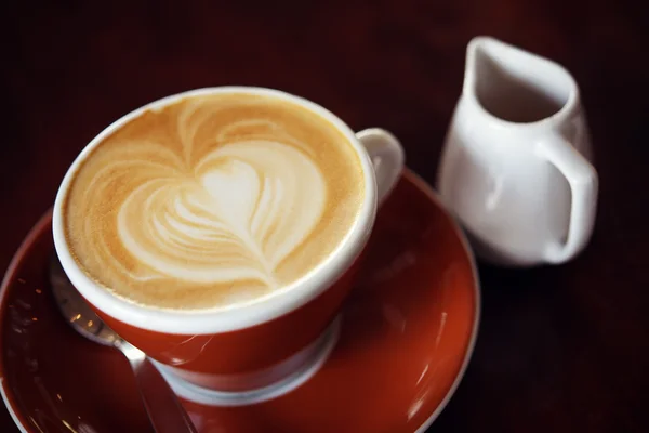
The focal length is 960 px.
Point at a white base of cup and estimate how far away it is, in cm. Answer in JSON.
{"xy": [257, 392], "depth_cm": 33.1}
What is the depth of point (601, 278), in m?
0.36
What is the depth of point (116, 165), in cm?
33.1
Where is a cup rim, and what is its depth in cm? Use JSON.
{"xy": [221, 313], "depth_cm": 28.6}
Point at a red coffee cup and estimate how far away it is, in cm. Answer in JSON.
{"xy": [261, 320], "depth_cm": 28.9}
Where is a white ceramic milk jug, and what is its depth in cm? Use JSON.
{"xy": [519, 158], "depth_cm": 34.1}
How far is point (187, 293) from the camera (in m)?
0.29
